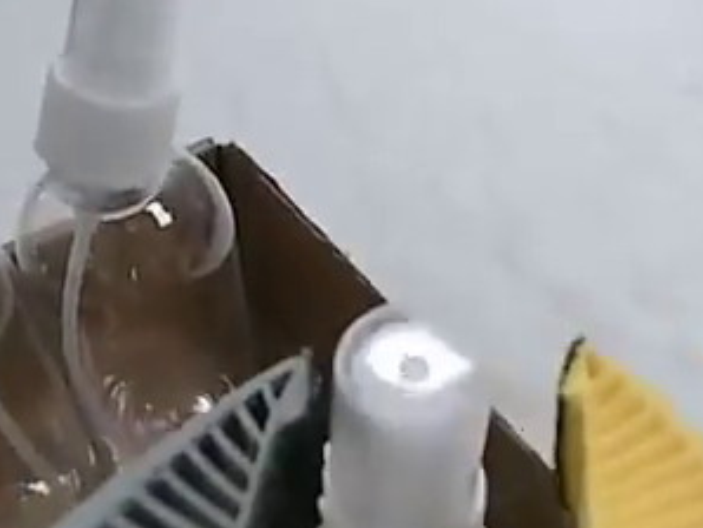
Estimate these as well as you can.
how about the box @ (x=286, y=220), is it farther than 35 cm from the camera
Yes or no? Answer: no
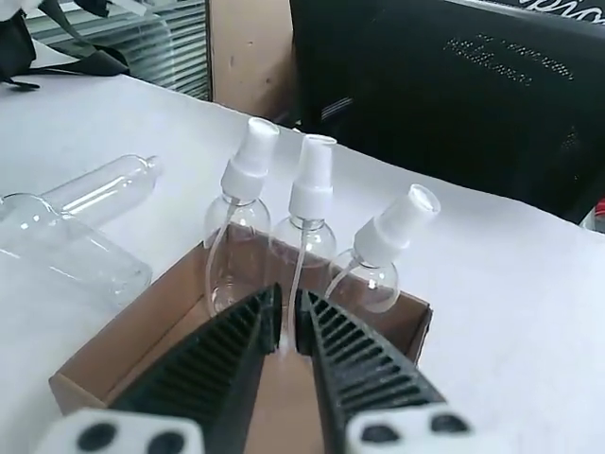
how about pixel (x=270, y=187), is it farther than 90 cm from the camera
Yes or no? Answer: no
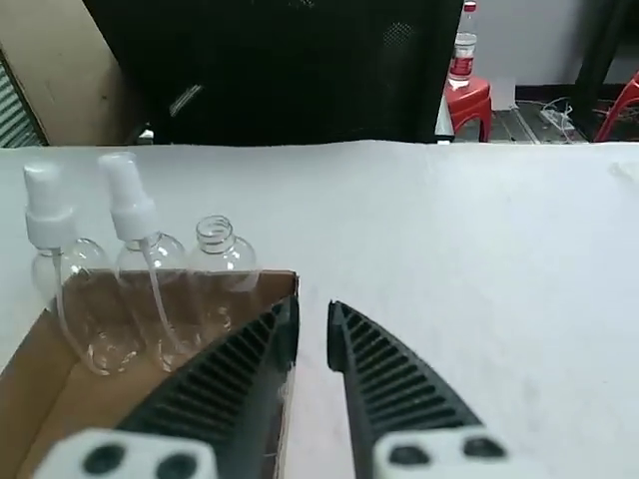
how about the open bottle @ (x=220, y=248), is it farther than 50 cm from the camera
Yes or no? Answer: no
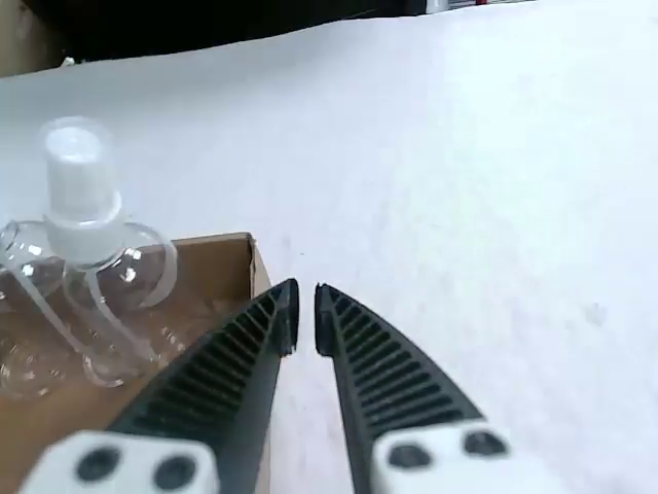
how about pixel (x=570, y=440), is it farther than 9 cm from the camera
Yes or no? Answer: yes
